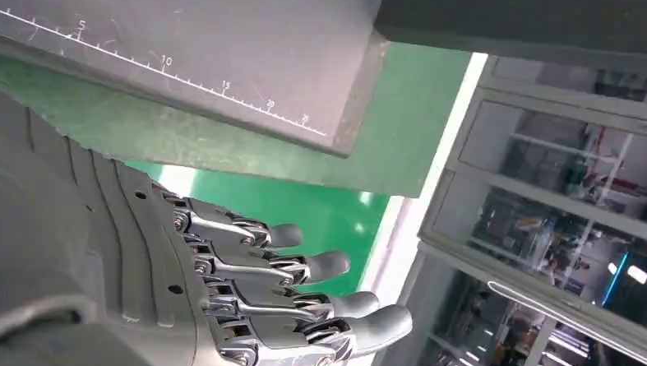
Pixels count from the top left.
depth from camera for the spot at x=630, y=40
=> From where the picture was taken, the spot at x=630, y=40 is about 24.5 cm away.
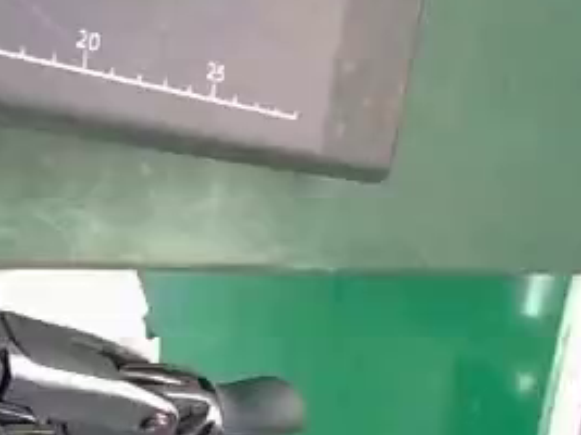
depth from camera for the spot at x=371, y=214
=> From where the picture was taken, the spot at x=371, y=214 is about 42.5 cm away.
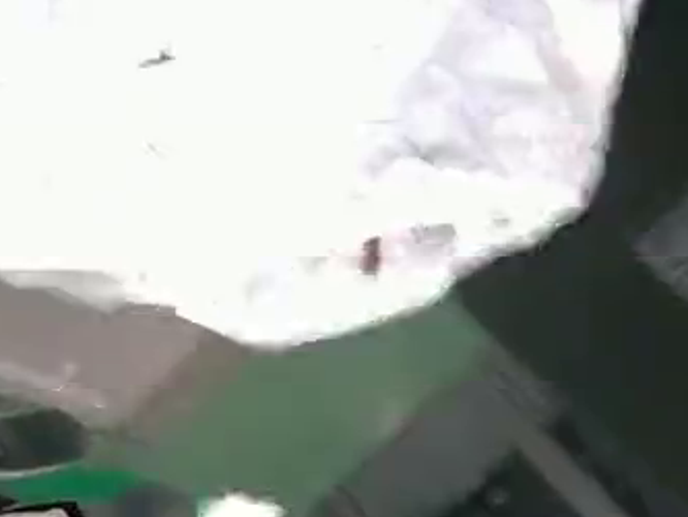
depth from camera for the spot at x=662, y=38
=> From where the picture was taken, the spot at x=662, y=38 is about 33.4 cm away.
